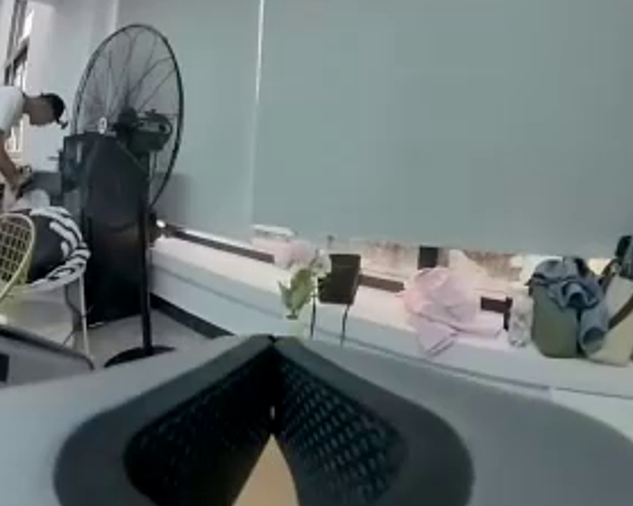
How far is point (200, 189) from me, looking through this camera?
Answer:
Roughly 182 cm.
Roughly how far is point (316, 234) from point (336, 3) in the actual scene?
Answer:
Roughly 100 cm.
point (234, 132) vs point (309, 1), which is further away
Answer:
Point (234, 132).
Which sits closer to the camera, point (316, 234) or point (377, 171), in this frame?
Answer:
Point (377, 171).
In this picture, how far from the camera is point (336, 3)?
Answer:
Roughly 118 cm.
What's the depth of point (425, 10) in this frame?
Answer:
Roughly 103 cm.
